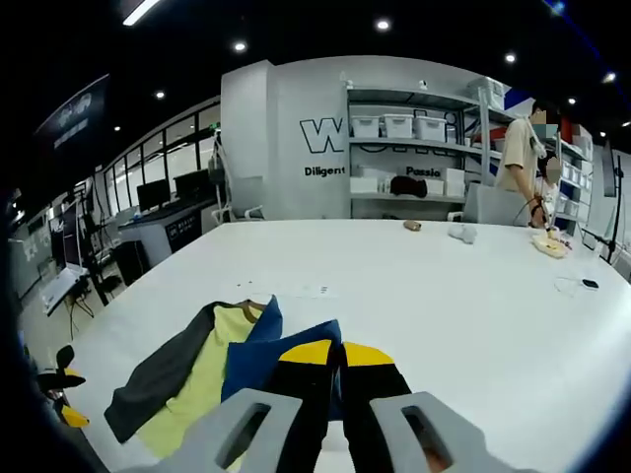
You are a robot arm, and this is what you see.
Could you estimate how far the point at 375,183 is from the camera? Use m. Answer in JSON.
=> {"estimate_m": 1.92}
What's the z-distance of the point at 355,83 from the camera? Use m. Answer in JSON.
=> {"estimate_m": 1.95}
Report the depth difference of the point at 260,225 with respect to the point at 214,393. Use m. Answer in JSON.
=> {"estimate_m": 0.80}
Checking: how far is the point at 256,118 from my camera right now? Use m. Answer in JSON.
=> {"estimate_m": 2.03}
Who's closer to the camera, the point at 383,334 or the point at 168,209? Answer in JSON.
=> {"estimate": "point at 383,334"}
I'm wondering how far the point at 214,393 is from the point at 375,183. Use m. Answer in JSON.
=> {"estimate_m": 1.99}
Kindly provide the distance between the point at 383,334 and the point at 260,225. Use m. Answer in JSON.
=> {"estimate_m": 0.85}
